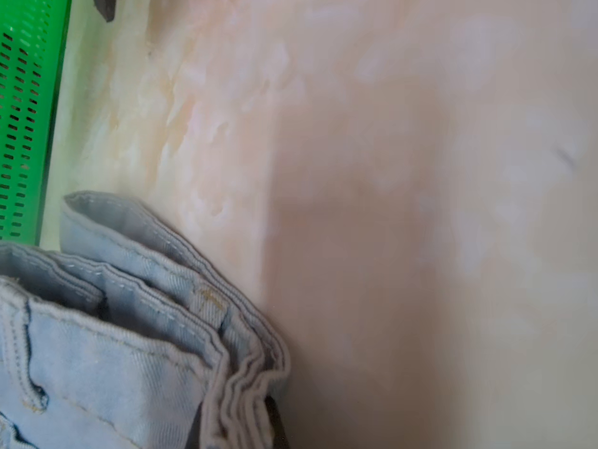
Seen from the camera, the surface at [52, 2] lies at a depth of 0.239 m.
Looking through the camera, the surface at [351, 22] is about 0.107 m away.
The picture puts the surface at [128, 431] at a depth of 0.101 m.
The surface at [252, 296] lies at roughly 0.111 m from the camera.
